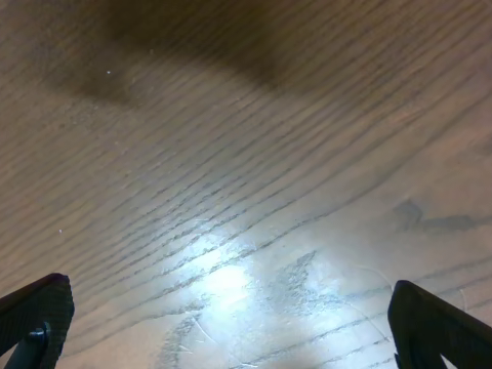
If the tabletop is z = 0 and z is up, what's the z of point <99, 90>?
Approx. 0 millimetres

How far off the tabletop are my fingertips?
Approx. 83 millimetres

